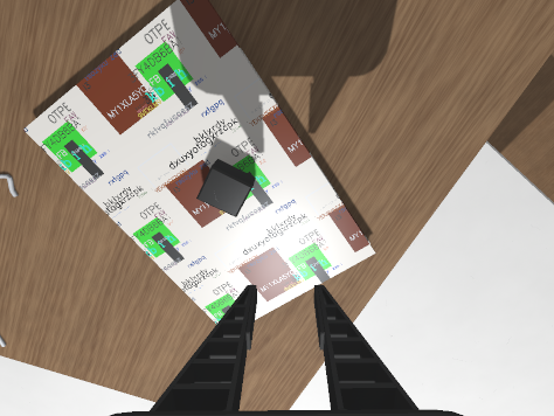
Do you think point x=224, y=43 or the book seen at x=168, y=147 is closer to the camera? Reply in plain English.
In the comparison between point x=224, y=43 and the book seen at x=168, y=147, the closer to the camera is point x=224, y=43.
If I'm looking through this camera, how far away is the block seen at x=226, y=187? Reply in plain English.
Judging by eye, the block seen at x=226, y=187 is 205 millimetres from the camera.
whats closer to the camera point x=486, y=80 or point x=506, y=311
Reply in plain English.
Of point x=486, y=80 and point x=506, y=311, the one in front from the camera's view is point x=486, y=80.
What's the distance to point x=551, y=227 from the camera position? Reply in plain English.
The distance between the camera and point x=551, y=227 comes out to 256 millimetres.
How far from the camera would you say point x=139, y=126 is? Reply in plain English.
The camera is separated from point x=139, y=126 by 211 millimetres.
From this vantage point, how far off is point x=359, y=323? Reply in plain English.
The distance from the camera to point x=359, y=323 is 309 millimetres.
